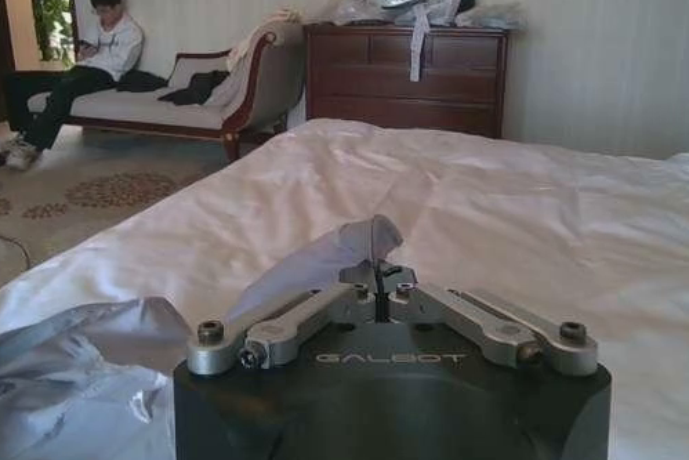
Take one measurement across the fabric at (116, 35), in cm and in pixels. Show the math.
Physical span ≈ 45.0 cm
Opposite edges: (101, 68), (126, 15)
Span in pixels = √((126 − 101)² + (68 − 15)²) = 59 px
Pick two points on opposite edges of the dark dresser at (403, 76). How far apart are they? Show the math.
Physical span ≈ 113.6 cm
Opposite edges: (308, 69), (503, 84)
Span in pixels = √((503 − 308)² + (84 − 69)²) = 196 px
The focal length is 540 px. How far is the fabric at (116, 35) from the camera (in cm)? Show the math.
Distance = focal length × physical span ÷ span in pixels = 540 × 45.0 ÷ 59 = 411.9 cm
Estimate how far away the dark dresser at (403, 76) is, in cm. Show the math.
Distance = focal length × physical span ÷ span in pixels = 540 × 113.6 ÷ 196 = 313.0 cm
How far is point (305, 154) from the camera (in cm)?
137.8
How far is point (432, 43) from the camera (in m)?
3.00
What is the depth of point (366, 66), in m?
3.15
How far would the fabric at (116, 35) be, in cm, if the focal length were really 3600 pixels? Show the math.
Distance = focal length × physical span ÷ span in pixels = 3600 × 45.0 ÷ 59 = 2745.8 cm
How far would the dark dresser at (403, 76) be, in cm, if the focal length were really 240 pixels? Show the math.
Distance = focal length × physical span ÷ span in pixels = 240 × 113.6 ÷ 196 = 139.1 cm
